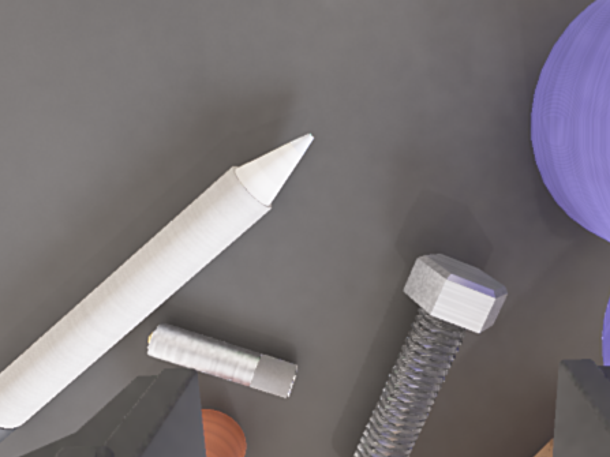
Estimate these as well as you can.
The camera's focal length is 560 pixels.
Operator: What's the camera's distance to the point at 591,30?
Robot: 0.133 meters.
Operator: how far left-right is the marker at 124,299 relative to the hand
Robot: Left: 0.071 meters.
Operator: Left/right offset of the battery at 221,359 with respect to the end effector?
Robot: Left: 0.047 meters.
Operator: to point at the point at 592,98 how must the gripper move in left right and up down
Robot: Right: 0.046 meters and up: 0.054 meters.
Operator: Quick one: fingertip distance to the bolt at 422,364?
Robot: 0.065 meters.
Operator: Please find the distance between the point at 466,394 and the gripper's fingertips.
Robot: 0.093 meters.
